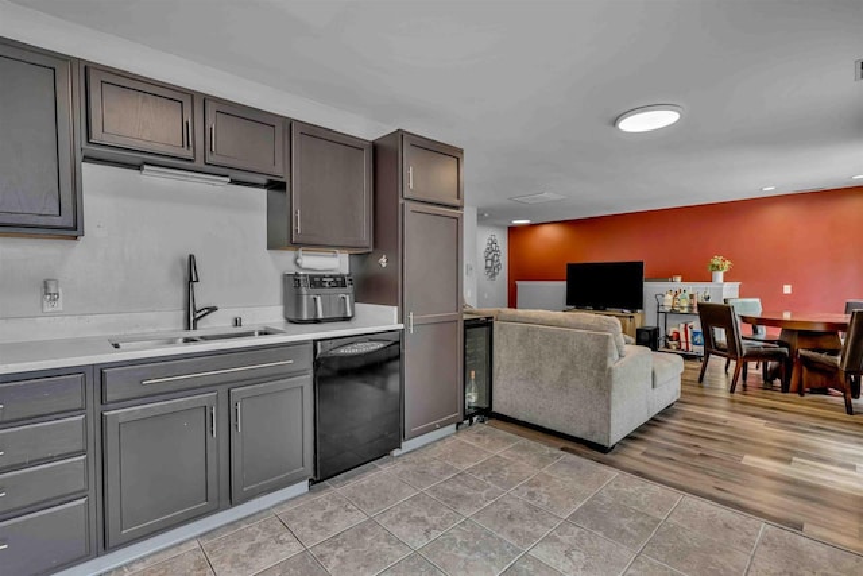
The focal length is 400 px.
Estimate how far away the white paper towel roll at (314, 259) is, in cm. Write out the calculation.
Opposite edges: (294, 258), (339, 261)
Actual size ≈ 32.6 cm
Size in the image = √((339 - 294)² + (261 - 258)²) = 45 px
Depth = focal length × actual size / size in the image = 400 × 32.6 / 45 = 289.8 cm
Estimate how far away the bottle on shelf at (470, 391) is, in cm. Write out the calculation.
Opposite edges: (470, 370), (473, 407)
Actual size ≈ 31.3 cm
Size in the image = √((473 - 470)² + (407 - 370)²) = 37 px
Depth = focal length × actual size / size in the image = 400 × 31.3 / 37 = 338.4 cm
